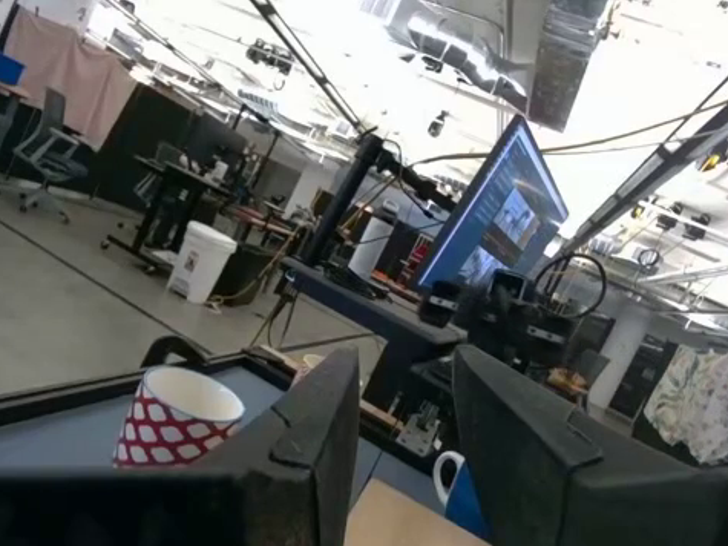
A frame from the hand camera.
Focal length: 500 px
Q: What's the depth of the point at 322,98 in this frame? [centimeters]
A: About 491.8 cm
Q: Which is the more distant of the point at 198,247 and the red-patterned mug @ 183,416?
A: The point at 198,247
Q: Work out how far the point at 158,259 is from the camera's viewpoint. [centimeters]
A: About 372.2 cm
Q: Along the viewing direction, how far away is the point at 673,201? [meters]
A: About 4.375 m
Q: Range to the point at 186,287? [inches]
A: About 139.7 in
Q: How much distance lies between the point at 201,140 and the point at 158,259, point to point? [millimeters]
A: About 1059 mm
